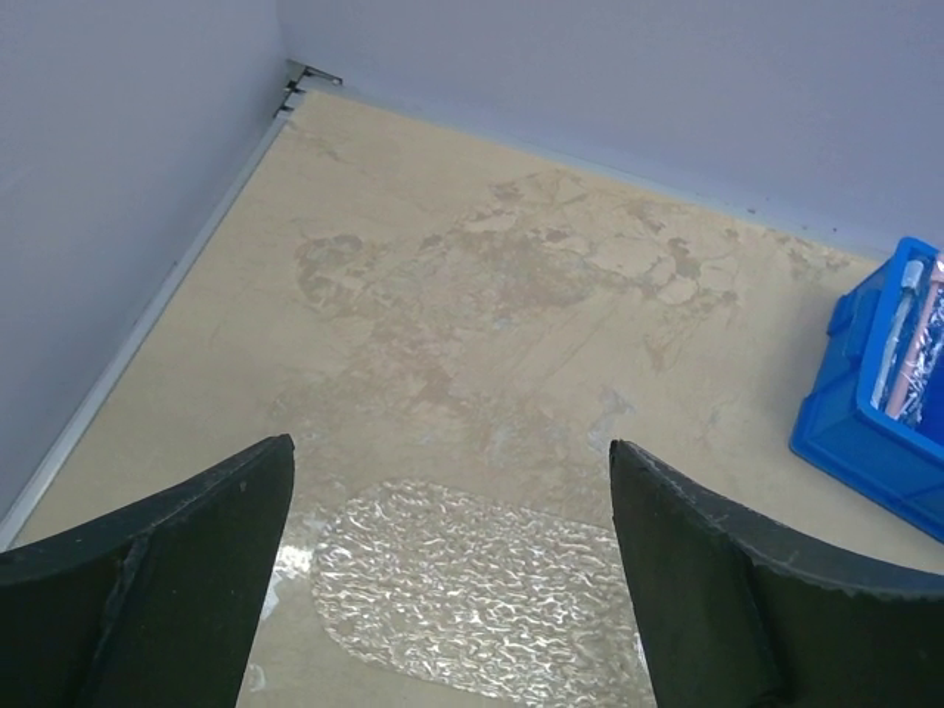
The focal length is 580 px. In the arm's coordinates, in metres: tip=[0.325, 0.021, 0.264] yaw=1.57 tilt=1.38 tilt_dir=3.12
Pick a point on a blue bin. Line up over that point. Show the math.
Blue bin: at (870, 450)
Where the gripper would land: (409, 597)
Offset right in the image ≈ 0.322 m
Offset up in the image ≈ 0.098 m
Image right, in the arm's axes = (cos(yaw), sin(yaw)) = (cos(1.57), sin(1.57)) = (0.001, 1.000)
Image up, in the arm's axes = (-sin(yaw), cos(yaw)) = (-1.000, 0.001)
Move = offset right × image right + offset up × image up = 0.322 × (0.001, 1.000) + 0.098 × (-1.000, 0.001) = (-0.098, 0.322) m
New position = tip + move = (0.325, 0.021) + (-0.098, 0.322) = (0.227, 0.343) m
Length of the move = √((-0.098)² + 0.322²) = 0.337 m
Lined up before moving (within 0.02 m)? 0.337 ≥ 0.02, so no
